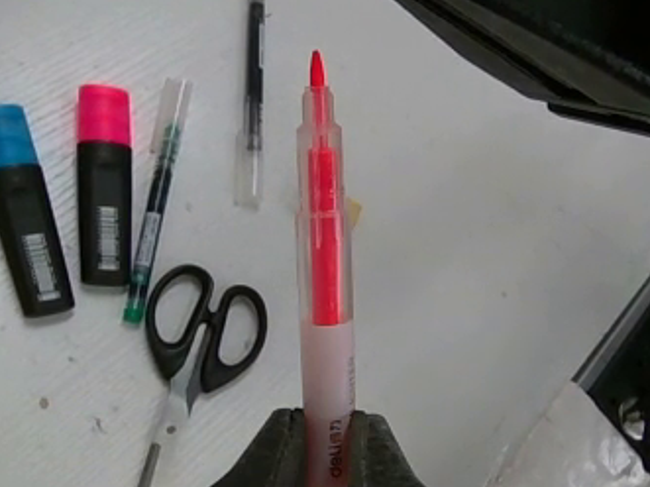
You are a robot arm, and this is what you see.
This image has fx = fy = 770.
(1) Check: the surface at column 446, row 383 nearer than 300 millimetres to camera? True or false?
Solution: false
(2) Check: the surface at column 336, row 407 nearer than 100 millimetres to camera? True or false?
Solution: false
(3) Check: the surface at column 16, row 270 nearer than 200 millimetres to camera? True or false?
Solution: false
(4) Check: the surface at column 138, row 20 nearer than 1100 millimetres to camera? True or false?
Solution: true
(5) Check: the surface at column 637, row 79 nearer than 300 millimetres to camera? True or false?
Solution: true
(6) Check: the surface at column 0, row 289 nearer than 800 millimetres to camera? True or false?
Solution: true
